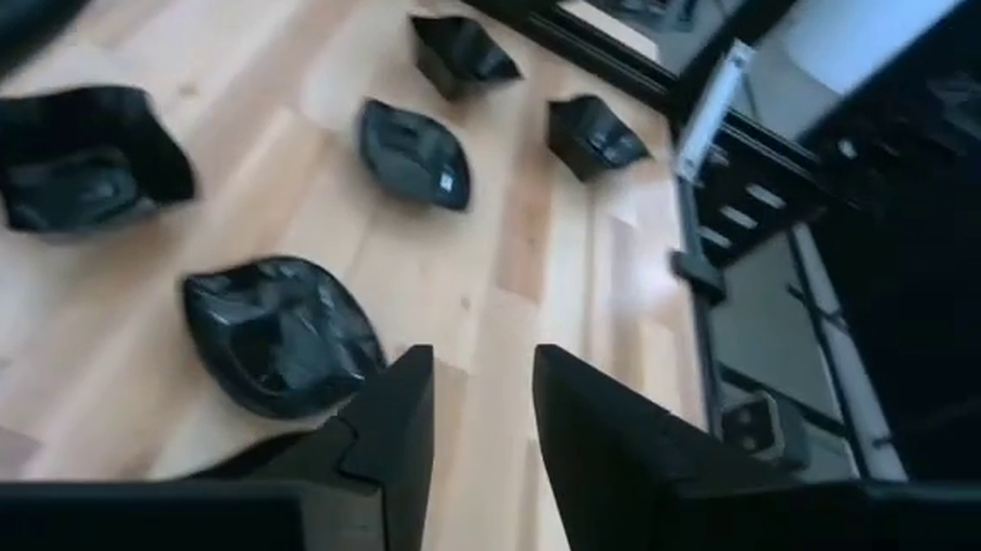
Q1. Does the teardrop near (281, 331) surpass 15 cm in width?
A1. No

Q2. Tell me the distance from the camera to the teardrop near (281, 331). A rough figure will do.
A2. Roughly 27 cm

